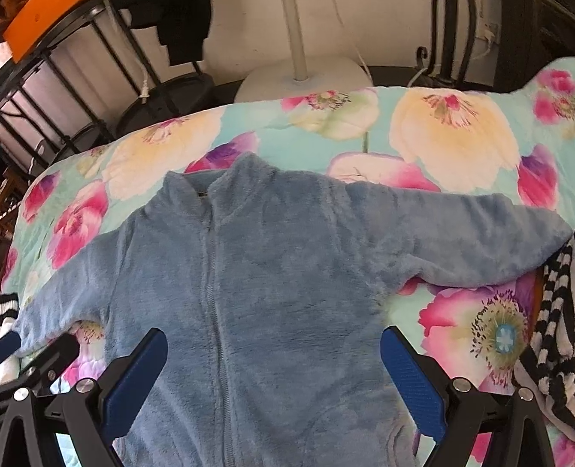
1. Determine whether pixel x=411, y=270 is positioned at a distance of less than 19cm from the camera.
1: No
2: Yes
1
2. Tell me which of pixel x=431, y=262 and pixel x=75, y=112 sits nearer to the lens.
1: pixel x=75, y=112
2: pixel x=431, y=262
2
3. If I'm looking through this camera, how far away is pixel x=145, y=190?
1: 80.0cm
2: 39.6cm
2
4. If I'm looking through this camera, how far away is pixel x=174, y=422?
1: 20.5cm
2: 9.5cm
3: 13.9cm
1
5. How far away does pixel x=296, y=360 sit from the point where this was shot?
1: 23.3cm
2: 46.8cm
1
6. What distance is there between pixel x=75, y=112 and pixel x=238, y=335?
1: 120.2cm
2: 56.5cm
1
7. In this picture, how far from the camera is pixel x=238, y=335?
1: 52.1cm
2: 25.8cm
2
